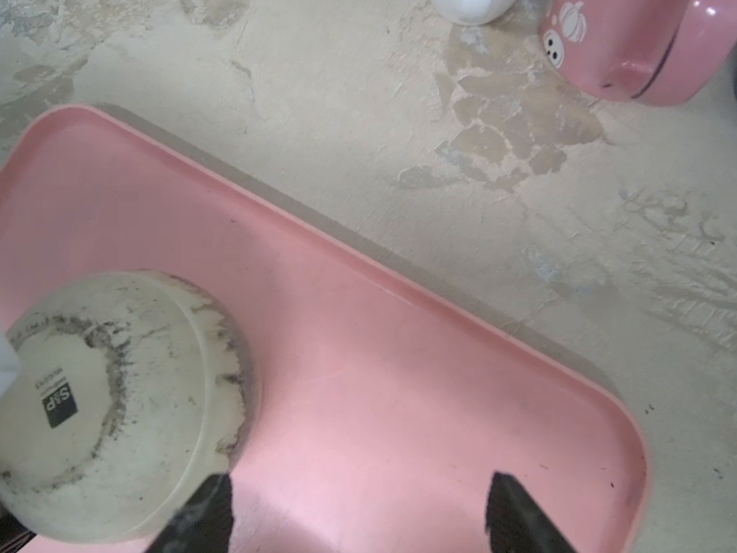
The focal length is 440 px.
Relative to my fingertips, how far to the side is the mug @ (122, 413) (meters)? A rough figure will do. left: 0.08 m
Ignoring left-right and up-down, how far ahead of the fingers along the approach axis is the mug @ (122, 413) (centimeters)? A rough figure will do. 5 cm
